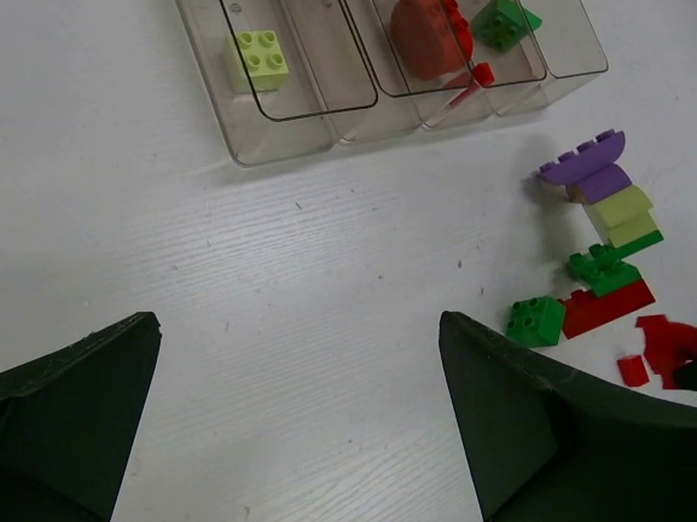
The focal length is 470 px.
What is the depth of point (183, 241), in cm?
27.4
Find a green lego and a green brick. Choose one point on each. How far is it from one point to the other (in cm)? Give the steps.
Green lego: at (499, 27), depth ≈ 39.9 cm
Green brick: at (534, 326), depth ≈ 33.5 cm
Offset across the image ≈ 24.7 cm
Depth offset = 39.9 - 33.5 = 6.4 cm
Total distance = sqrt(offset across the image^2 + depth offset^2) = sqrt(24.7^2 + 6.4^2) = 25.5 cm
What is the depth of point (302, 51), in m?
0.34
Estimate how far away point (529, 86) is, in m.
0.35
